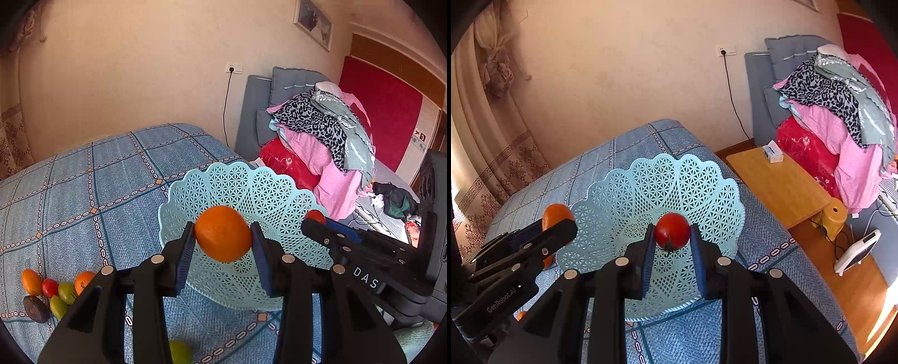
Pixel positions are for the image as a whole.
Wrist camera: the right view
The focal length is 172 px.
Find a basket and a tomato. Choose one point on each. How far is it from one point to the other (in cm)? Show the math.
Basket: at (702, 182), depth ≈ 22.2 cm
Tomato: at (672, 230), depth ≈ 11.2 cm
Difference in the image plane ≈ 5.2 cm
Depth difference = 22.2 - 11.2 = 11.0 cm
Total distance = √(difference in the image plane² + depth difference²) = √(5.2² + 11.0²) = 12.2 cm
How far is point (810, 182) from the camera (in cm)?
70.9
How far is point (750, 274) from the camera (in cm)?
7.2
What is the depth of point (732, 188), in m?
0.17
